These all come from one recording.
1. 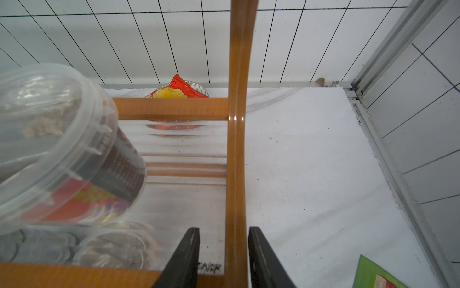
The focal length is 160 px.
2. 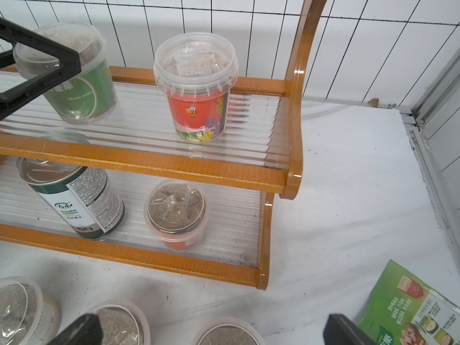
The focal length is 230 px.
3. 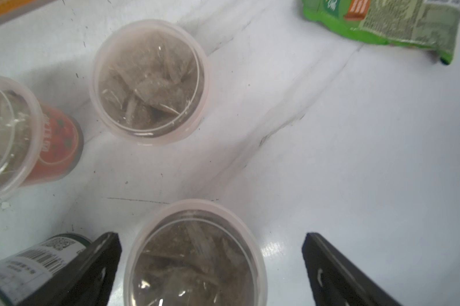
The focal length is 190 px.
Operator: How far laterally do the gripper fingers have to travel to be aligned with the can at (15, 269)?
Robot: The side-to-side move that centers the gripper on the can at (15, 269) is 0.116m to the left.
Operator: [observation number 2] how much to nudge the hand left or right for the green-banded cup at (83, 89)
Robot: The left/right gap between the gripper fingers and the green-banded cup at (83, 89) measures 0.122m to the left.
